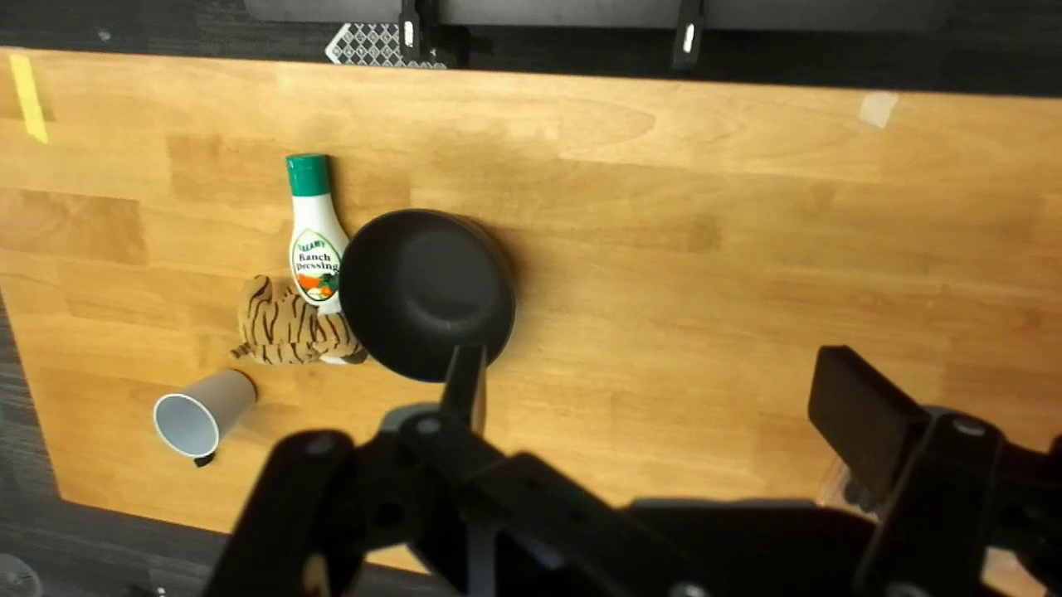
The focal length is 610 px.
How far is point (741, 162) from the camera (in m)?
0.525
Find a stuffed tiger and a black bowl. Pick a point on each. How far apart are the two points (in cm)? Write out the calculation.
Stuffed tiger: pixel (289, 334), depth ≈ 59.4 cm
Black bowl: pixel (426, 279), depth ≈ 61.8 cm
Offset in the image plane ≈ 14.0 cm
Depth offset = 61.8 - 59.4 = 2.4 cm
Total distance = √(offset in the image plane² + depth offset²) = √(14.0² + 2.4²) = 14.2 cm
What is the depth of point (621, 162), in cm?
54.6
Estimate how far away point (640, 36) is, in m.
1.109
